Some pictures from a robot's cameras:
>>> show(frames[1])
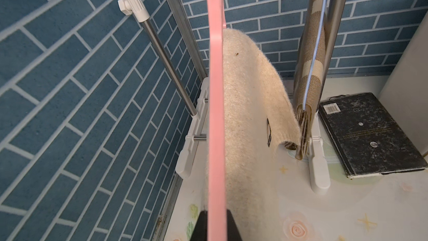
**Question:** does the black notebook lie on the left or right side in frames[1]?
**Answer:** right

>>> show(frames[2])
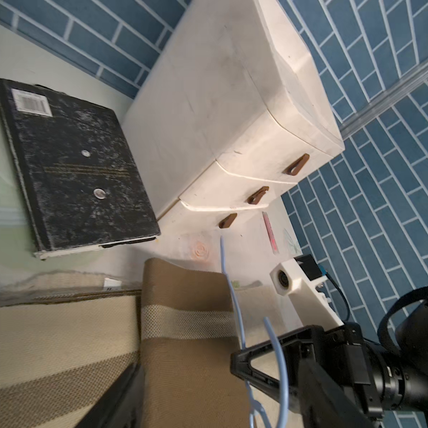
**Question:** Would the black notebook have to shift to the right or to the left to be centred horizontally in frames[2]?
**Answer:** right

